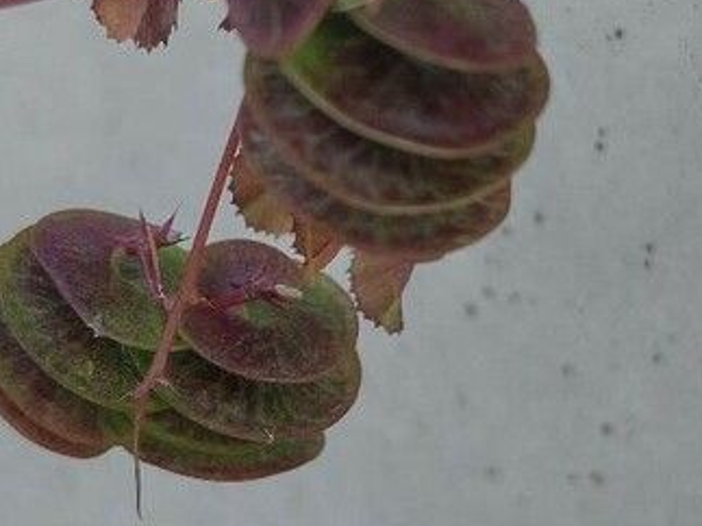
Question: How far back from the lens is the reddish stem at (190, 270)? Round it.
Answer: Approximately 4 inches.

Question: How far is it from the spiral seed pod at (111, 329) over to pixel (690, 196)? Round it.
Answer: Approximately 2 inches.

Question: Say the depth of the spiral seed pod at (111, 329). Round it.
Answer: Approximately 5 inches.

Question: quick q: pixel (255, 285) under 4 inches from the cam?
Answer: No.

Question: What is the Euclidean distance between the reddish stem at (190, 270) and pixel (585, 59)? Round it.
Answer: Approximately 2 inches.

Question: Pixel (585, 59) — depth? Round it.
Answer: Approximately 6 inches.

Question: How far into the scene is pixel (190, 446), counting from the camera? Round it.
Answer: Approximately 5 inches.

Question: Give the depth of pixel (690, 196) relative to the camera. Round it.
Answer: Approximately 6 inches.

